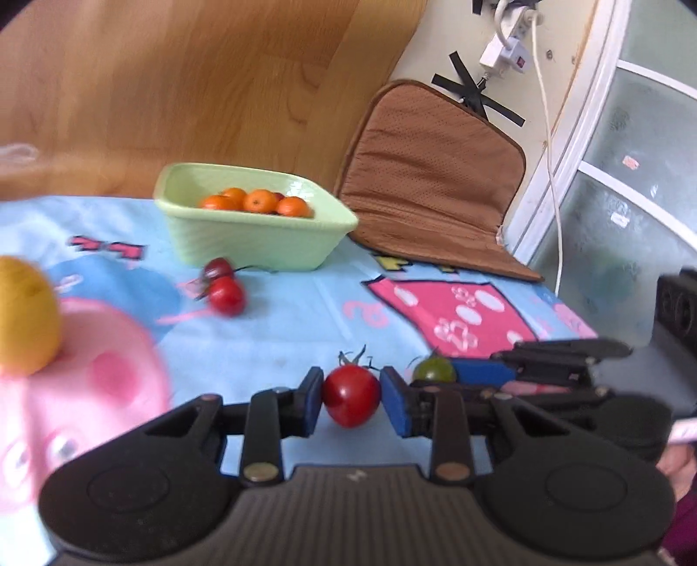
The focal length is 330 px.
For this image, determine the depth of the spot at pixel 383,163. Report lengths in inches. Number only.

17.8

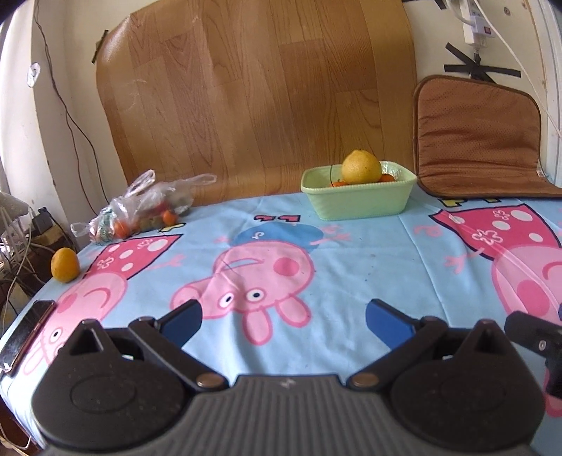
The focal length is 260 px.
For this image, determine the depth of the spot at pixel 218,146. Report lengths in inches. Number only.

22.1

